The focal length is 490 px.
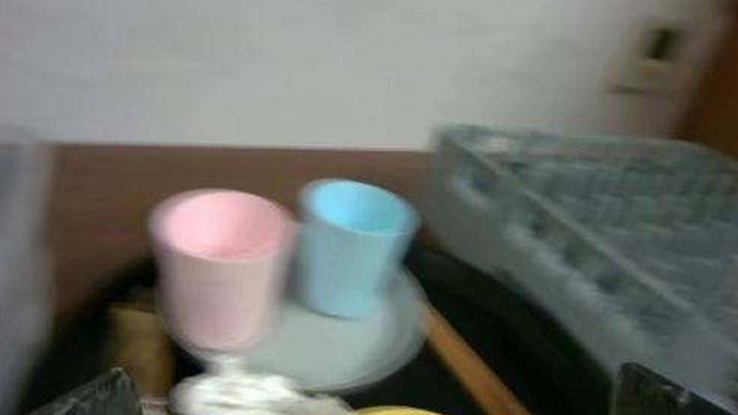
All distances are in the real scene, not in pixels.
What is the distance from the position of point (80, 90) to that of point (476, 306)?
0.467m

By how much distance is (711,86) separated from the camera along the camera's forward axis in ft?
3.093

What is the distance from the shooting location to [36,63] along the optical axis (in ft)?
1.642

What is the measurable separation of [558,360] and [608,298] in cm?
6.2

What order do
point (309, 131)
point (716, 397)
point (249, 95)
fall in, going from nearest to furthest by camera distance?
point (716, 397) → point (249, 95) → point (309, 131)

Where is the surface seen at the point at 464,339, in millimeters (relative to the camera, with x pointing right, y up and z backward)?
(76, -105, -383)

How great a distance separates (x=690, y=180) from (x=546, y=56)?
30.2 centimetres

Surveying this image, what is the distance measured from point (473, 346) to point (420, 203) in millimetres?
230

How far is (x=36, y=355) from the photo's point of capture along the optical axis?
283 millimetres

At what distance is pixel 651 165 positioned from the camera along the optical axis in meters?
0.753

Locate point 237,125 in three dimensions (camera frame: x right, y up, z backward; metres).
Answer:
(-0.165, 0.103, -0.619)

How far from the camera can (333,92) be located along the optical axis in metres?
0.653

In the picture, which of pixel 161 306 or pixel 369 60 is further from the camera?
pixel 369 60

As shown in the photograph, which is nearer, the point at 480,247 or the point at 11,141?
the point at 11,141

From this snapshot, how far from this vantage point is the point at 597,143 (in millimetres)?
695

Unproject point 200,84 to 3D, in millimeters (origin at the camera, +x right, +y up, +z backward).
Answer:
(-197, 144, -578)

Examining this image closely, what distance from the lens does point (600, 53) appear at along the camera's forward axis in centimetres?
82.1

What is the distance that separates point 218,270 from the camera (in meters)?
0.269

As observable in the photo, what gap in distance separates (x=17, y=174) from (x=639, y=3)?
89.6cm

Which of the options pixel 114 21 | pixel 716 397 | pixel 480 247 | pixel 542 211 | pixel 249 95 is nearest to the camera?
pixel 716 397

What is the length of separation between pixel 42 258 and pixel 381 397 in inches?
10.76

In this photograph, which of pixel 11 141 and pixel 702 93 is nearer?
pixel 11 141

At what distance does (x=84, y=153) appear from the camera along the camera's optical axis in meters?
0.530
